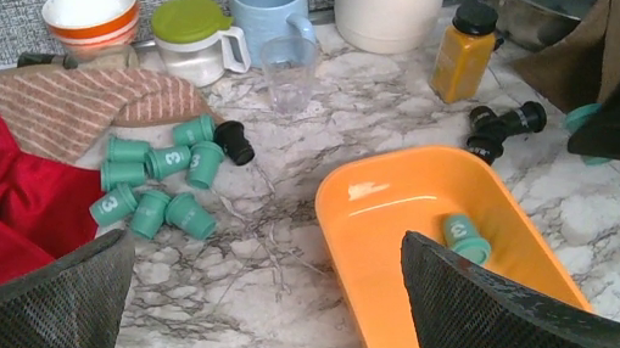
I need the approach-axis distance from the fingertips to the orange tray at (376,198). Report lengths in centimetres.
20.1 cm
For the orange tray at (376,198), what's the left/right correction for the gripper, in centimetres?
11.0 cm to the right
